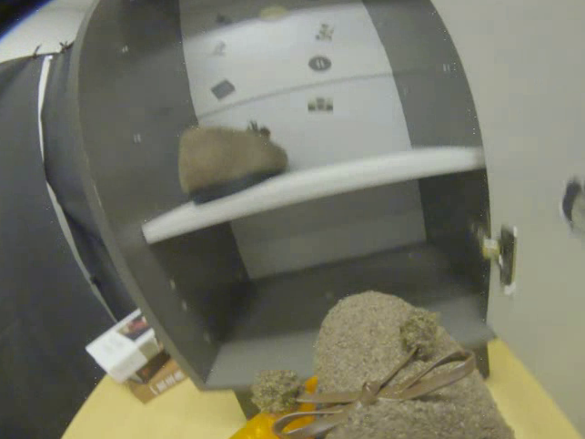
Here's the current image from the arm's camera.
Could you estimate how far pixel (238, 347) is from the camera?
0.348 m
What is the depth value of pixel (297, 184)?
0.258 m
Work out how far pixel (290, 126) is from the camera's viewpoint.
0.475 m
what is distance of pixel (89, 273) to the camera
0.836 m
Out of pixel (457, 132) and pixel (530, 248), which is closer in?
Pixel (530, 248)
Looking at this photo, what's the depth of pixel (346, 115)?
0.464 m
